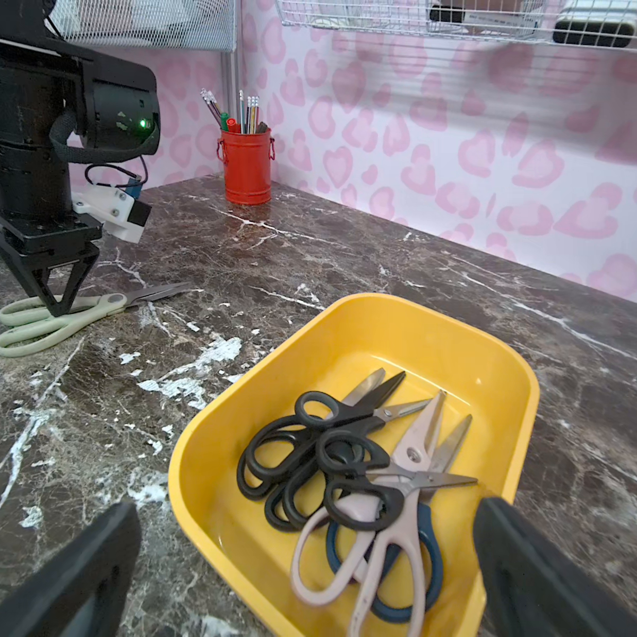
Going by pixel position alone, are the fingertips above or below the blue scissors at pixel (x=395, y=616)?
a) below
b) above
b) above
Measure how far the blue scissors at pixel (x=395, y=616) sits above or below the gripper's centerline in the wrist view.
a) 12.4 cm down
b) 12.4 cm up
a) 12.4 cm down
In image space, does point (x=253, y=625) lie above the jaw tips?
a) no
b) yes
a) no
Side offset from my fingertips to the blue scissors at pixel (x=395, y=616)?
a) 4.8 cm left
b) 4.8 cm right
b) 4.8 cm right
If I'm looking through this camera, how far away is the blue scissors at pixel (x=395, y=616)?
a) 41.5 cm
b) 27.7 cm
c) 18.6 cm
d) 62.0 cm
c) 18.6 cm
